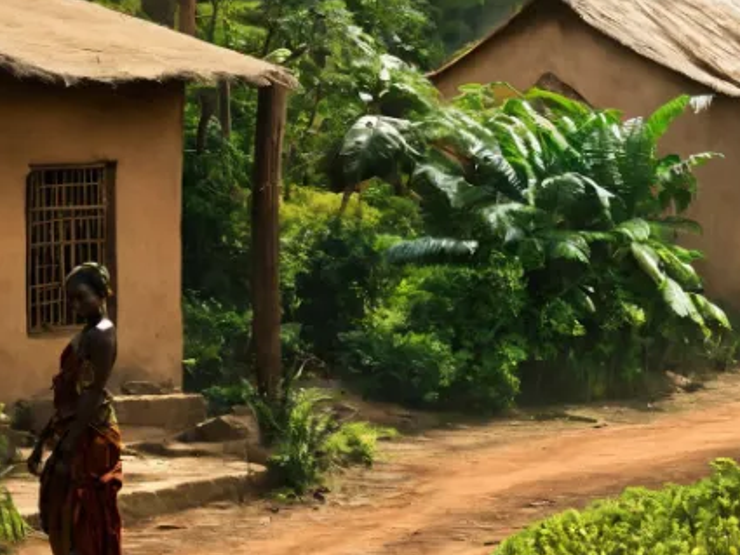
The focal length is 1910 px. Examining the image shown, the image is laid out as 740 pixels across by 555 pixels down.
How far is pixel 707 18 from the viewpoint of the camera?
22925 millimetres

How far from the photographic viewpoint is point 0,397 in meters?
12.9

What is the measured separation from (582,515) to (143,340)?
15.4ft

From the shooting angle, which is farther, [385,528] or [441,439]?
[441,439]

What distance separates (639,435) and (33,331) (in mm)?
4654

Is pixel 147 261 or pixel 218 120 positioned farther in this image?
pixel 218 120

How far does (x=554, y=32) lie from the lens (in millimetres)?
22252

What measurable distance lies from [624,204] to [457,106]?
339cm

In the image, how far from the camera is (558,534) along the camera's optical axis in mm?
9366

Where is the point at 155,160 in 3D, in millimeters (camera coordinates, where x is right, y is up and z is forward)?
(-1548, 846, 13890)

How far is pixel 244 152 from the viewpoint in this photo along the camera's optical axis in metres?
17.8

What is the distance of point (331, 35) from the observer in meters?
20.4

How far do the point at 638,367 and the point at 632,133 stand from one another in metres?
2.25

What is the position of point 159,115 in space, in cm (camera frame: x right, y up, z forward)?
(-152, 117, 1385)

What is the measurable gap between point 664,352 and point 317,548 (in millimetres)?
7249

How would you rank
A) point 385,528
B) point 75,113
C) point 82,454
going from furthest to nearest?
point 75,113, point 385,528, point 82,454

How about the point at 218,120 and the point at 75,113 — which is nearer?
the point at 75,113

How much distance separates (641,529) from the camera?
30.5 feet

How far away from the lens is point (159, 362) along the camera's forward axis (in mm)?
13916

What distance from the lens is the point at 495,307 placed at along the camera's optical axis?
15862 mm

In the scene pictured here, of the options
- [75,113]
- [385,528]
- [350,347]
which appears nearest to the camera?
[385,528]

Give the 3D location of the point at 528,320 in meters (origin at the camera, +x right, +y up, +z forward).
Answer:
(1.34, -0.37, 16.17)

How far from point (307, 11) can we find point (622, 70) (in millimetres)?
3652
